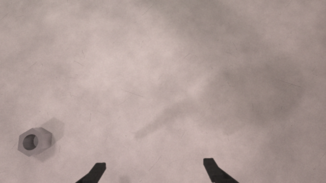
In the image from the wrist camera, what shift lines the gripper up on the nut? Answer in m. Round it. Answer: left by 0.14 m, then up by 0.01 m
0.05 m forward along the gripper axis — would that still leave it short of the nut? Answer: no
